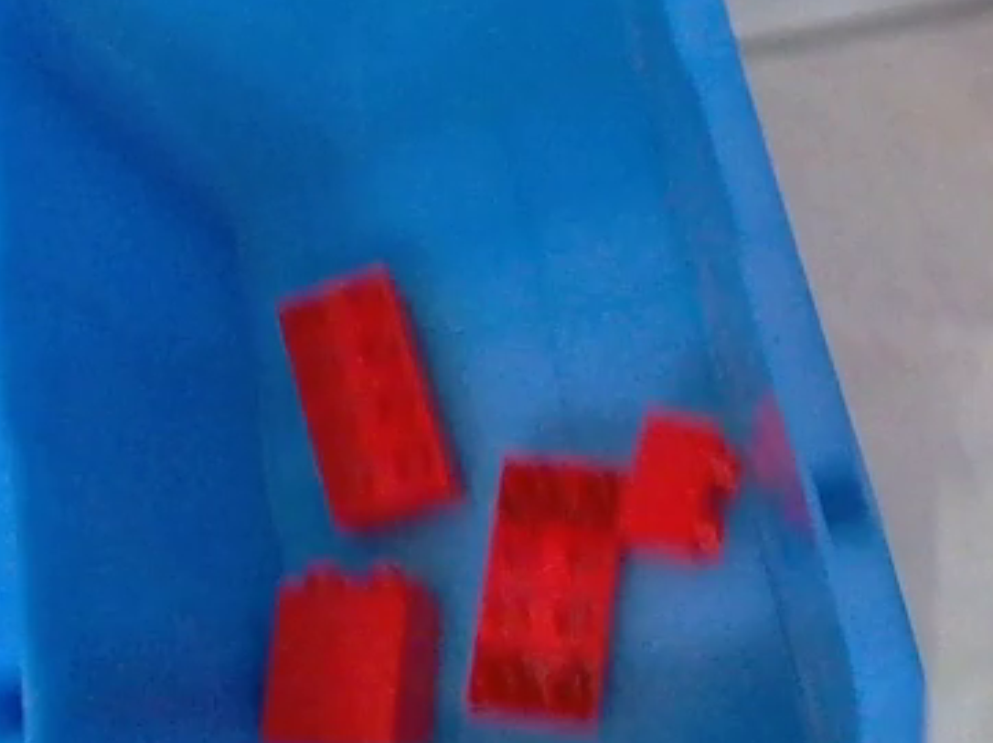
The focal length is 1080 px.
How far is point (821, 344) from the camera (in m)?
0.18
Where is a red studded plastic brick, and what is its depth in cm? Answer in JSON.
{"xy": [684, 481], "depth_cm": 26.0}
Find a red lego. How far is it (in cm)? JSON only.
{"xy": [379, 442], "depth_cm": 27.7}
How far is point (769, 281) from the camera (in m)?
0.18
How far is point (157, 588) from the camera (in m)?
0.22
